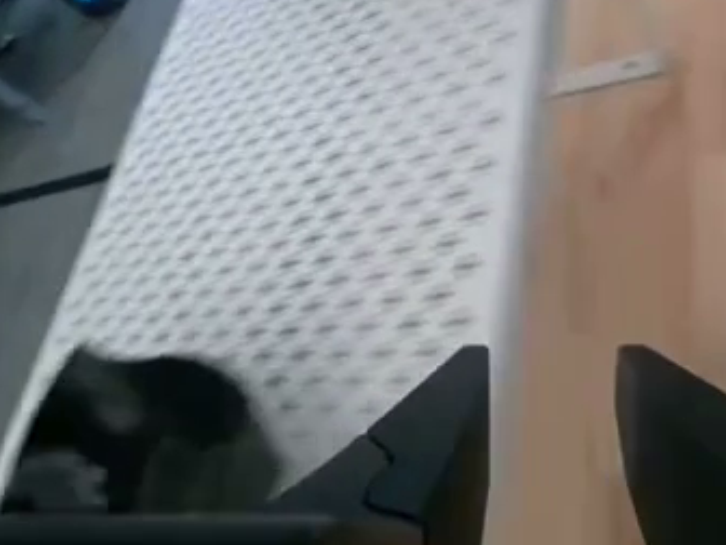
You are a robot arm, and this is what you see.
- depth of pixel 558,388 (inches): 12.1
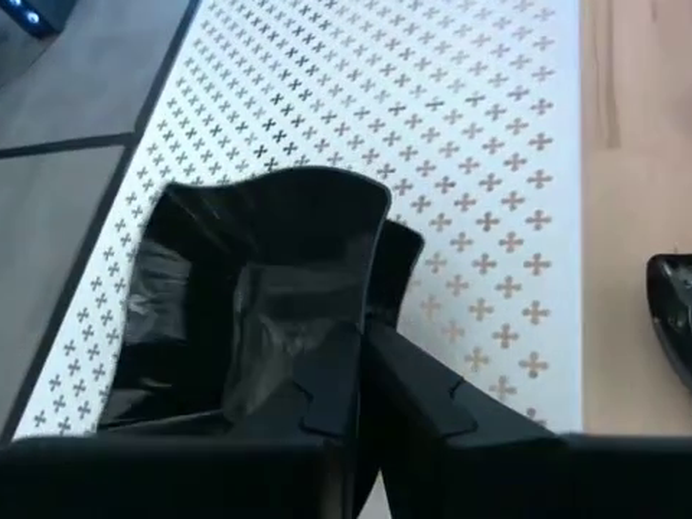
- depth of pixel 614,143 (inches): 12.1
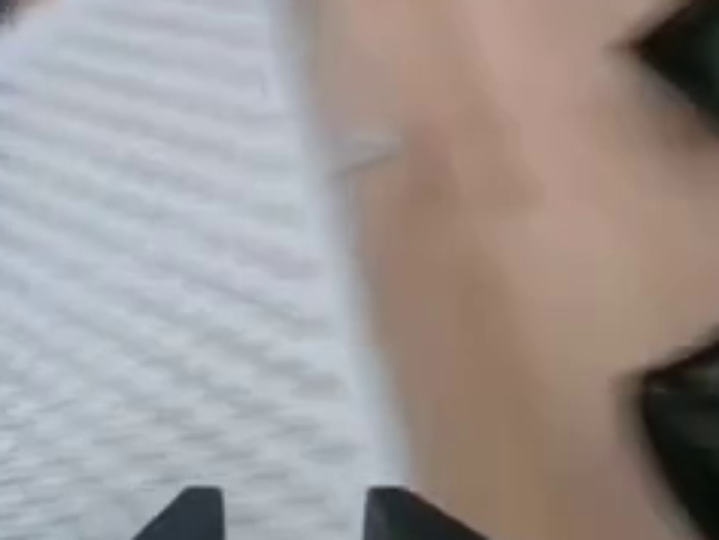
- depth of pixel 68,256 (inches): 10.6
